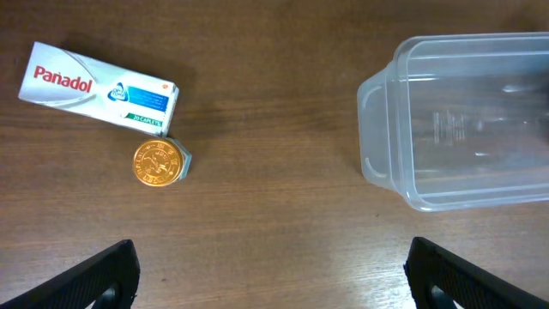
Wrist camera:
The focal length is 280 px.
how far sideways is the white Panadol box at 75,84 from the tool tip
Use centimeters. left 17.3 cm
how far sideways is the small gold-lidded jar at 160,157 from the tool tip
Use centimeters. left 9.3 cm
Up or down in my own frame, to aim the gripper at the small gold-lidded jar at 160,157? down
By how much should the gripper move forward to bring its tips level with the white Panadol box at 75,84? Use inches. about 6.7 in
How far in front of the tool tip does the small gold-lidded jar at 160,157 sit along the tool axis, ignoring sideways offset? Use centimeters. about 13.1 cm
